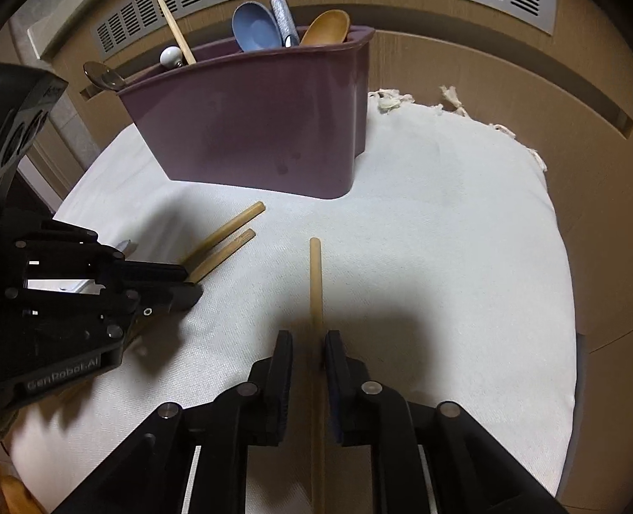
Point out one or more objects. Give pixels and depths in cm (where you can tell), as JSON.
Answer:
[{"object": "metal spoon", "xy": [104, 76]}, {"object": "thin wooden handle", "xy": [315, 288], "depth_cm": 14.2}]

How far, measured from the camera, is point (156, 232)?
0.179 meters

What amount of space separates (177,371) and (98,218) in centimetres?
20.3

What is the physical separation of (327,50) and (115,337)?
0.482 feet

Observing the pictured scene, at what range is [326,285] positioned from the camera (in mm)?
142

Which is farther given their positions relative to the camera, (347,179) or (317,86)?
(347,179)

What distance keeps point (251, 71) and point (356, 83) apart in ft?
0.180

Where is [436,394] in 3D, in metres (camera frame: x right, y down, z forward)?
(0.060, 0.066, 0.105)

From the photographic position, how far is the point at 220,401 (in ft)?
0.225

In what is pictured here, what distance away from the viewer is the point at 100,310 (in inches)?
2.80

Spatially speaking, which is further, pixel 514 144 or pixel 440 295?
pixel 514 144

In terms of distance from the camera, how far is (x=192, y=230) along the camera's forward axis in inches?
6.85

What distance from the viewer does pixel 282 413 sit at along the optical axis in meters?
0.071

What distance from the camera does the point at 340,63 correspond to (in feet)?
0.320

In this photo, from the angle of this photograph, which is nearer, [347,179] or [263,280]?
[263,280]

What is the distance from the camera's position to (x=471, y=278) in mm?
135

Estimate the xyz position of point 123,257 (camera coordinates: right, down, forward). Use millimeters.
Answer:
(-110, -1, 120)

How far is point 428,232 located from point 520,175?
13.3cm
